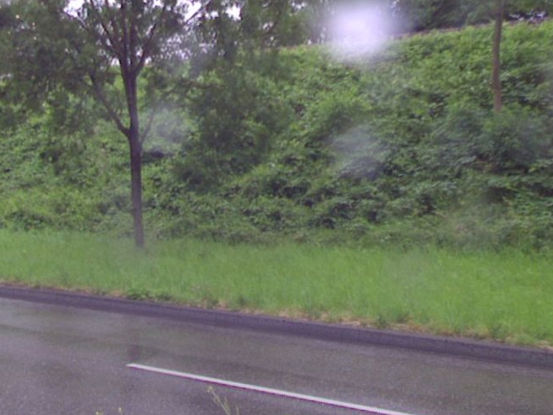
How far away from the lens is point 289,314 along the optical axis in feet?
35.2

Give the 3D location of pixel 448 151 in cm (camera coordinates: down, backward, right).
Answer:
(-128, -2073, 389)

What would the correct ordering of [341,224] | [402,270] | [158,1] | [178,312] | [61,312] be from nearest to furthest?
[178,312] < [61,312] < [402,270] < [158,1] < [341,224]

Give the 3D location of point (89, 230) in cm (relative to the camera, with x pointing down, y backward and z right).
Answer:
(58, -2150, -480)

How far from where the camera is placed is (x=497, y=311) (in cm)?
1004

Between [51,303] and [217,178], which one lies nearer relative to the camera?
[51,303]

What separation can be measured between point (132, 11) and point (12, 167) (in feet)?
44.2

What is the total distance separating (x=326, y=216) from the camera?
63.0 feet

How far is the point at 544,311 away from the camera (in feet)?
31.8

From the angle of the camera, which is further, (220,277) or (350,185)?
(350,185)

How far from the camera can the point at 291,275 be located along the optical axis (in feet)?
45.7

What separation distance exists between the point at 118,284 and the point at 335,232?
6.85 metres

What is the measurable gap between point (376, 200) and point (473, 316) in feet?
31.3

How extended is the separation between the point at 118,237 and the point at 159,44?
6628 mm

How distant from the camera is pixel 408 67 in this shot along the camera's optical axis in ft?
83.8

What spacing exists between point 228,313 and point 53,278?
12.5ft

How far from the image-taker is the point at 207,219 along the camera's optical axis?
2088 centimetres

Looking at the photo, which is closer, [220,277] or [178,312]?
[178,312]

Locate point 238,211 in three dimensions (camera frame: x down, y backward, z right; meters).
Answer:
(0.09, -21.08, -1.00)

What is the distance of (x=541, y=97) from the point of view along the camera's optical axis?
69.8 feet

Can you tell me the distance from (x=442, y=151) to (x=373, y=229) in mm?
3769

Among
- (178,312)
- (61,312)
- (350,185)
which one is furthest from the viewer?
(350,185)

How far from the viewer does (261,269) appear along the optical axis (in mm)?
14381
